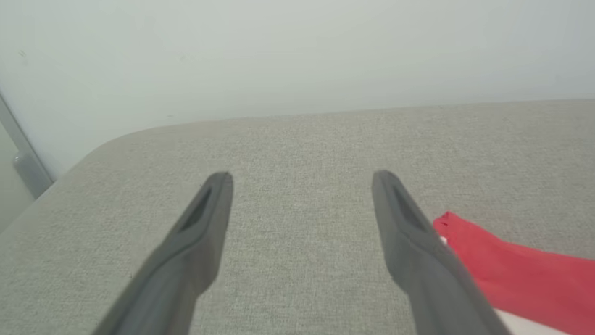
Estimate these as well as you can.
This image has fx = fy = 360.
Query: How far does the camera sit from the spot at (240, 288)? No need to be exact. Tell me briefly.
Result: From the viewpoint of this photo, the spot at (240, 288) is 0.24 m away.
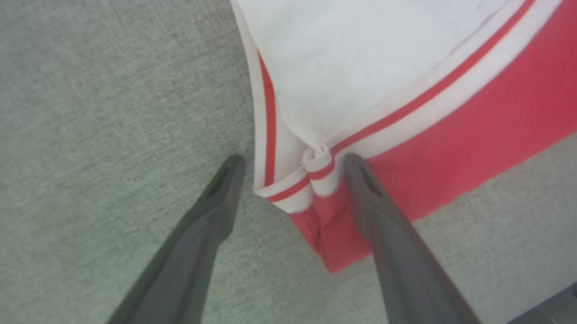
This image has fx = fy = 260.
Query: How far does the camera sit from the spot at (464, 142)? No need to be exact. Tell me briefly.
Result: From the viewpoint of this photo, the spot at (464, 142) is 0.10 m away.
